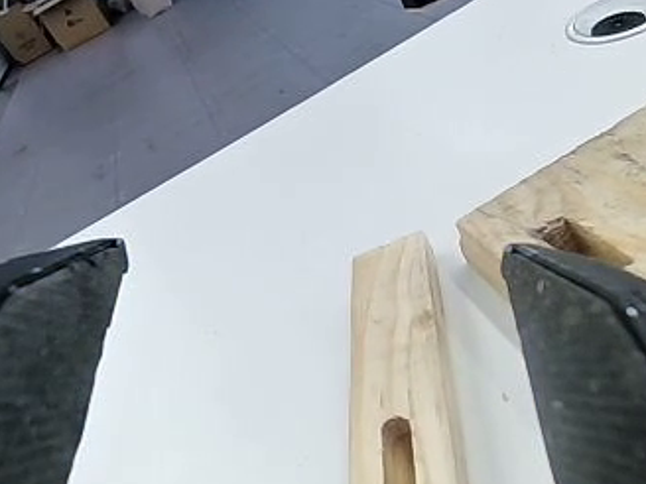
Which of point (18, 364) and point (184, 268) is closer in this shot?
point (18, 364)

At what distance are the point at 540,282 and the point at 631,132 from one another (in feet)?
0.651

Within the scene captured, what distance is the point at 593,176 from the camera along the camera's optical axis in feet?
0.787

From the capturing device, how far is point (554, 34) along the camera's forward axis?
1.259 ft

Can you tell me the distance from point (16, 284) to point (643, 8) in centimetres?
39.9

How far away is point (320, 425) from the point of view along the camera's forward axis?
0.241 meters

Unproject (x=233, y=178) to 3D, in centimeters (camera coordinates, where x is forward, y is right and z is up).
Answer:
(43.0, -6.5, 4.7)

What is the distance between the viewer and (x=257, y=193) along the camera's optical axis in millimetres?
400

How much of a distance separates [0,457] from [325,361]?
0.206 m

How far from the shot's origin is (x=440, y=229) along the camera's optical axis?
0.296 metres

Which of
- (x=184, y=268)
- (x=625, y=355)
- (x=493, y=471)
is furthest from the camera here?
(x=184, y=268)

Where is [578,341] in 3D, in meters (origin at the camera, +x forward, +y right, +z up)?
(0.074, 0.032, -0.012)

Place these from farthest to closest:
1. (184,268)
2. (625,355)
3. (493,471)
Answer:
(184,268) → (493,471) → (625,355)

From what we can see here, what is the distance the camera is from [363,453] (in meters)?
0.204

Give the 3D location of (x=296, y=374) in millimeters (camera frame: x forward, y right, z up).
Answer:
(268, -12, -59)

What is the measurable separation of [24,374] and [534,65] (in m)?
0.363

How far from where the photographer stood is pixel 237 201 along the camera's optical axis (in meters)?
0.404

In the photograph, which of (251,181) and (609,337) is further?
(251,181)

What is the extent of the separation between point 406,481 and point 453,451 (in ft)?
0.067

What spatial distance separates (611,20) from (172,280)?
1.037ft

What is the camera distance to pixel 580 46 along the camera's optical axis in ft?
1.186

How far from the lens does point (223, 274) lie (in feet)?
1.143

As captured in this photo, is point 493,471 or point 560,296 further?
point 493,471
